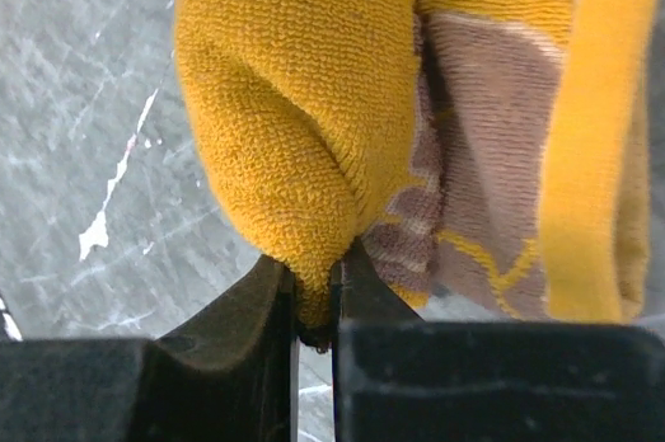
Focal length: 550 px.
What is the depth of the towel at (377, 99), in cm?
10.9
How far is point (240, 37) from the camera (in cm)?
10.7
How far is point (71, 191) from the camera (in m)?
0.283
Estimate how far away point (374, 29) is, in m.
0.113
